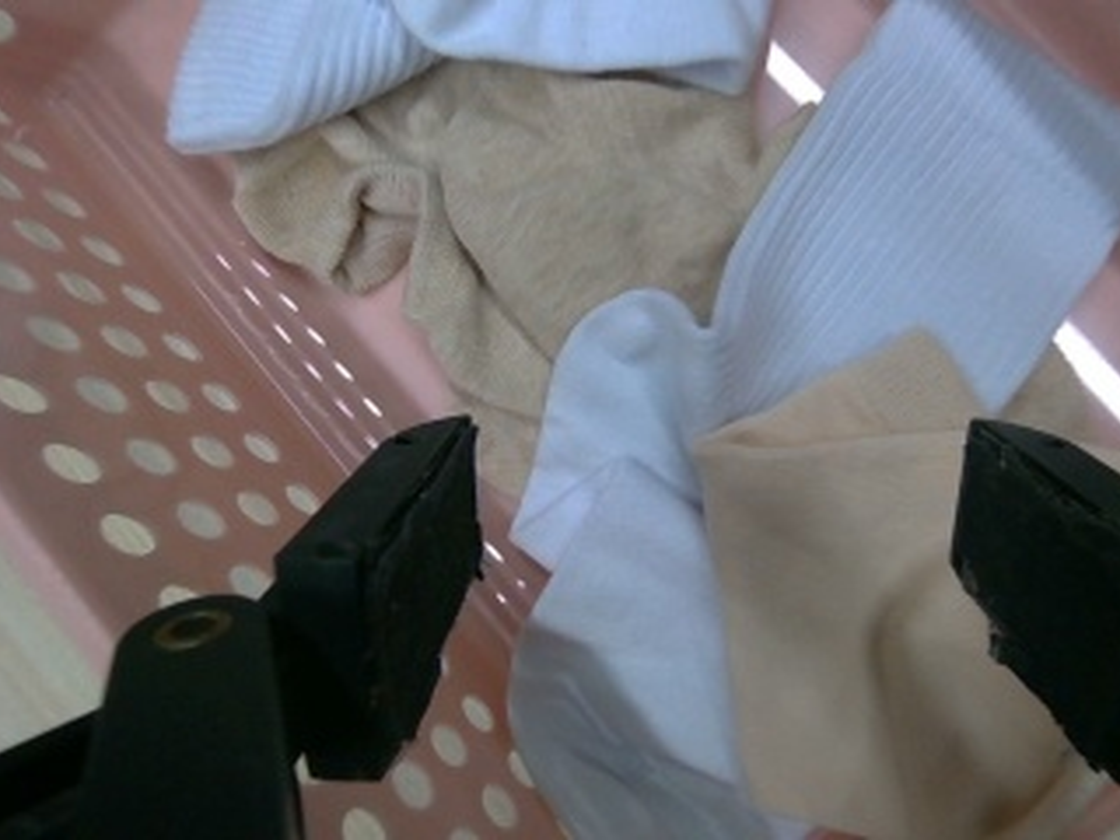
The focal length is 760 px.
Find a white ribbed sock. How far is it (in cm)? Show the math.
Location: (292, 61)
Edges: (176, 77), (404, 77)
Size in the image = 404 - 176 = 228 px
Actual size ~ 5.4 cm
Distance from the camera = focal length * actual size / size in the image = 760 * 5.4 / 228 = 18.0 cm
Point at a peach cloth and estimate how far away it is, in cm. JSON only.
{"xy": [901, 743], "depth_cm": 15.0}
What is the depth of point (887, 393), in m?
0.15
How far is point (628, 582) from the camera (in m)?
0.16
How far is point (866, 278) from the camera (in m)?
0.16
